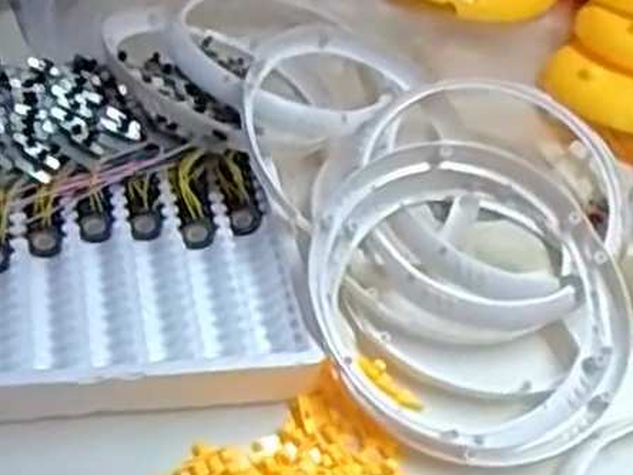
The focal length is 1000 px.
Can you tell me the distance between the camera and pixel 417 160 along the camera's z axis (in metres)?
0.643

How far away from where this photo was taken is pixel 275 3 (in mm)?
842

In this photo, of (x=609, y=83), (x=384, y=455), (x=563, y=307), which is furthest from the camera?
(x=609, y=83)

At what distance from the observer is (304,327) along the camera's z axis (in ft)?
1.991

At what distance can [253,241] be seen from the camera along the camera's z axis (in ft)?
2.208

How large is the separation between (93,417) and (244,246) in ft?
0.542

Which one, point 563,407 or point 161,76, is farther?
point 161,76

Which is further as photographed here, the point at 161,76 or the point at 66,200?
the point at 161,76

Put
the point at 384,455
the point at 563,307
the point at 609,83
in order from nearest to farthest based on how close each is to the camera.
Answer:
1. the point at 384,455
2. the point at 563,307
3. the point at 609,83

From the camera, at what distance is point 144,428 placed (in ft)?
1.888

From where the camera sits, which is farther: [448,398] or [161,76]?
[161,76]

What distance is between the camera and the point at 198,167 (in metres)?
0.673

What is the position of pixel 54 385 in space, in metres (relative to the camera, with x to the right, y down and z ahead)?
(-0.143, 0.081, 0.538)

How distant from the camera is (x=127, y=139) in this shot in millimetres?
665

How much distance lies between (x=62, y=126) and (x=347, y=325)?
228 mm

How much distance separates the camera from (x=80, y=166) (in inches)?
25.42

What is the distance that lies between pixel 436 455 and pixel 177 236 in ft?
0.701

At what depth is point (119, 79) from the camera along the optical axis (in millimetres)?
691

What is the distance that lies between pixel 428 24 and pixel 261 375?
42.7 cm

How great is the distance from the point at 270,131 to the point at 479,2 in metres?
0.267

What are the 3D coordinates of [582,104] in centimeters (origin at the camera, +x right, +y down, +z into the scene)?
(20.5, -10.4, 80.4)

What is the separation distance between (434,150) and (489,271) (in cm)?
9.1

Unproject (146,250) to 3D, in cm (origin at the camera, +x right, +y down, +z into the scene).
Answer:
(-11.3, 0.9, 65.4)
